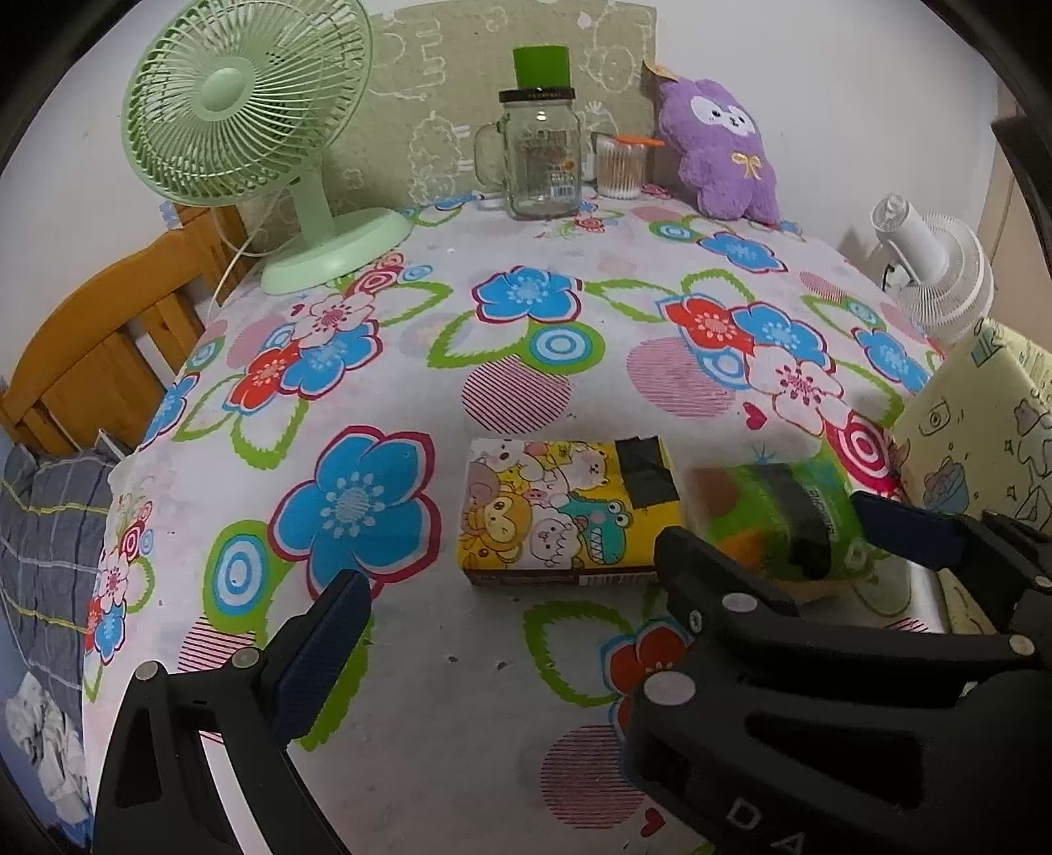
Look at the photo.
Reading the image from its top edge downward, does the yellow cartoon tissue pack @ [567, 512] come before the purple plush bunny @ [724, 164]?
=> no
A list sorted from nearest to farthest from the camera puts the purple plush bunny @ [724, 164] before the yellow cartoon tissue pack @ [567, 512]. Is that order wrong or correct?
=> wrong
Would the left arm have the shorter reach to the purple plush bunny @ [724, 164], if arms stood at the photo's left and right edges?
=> no
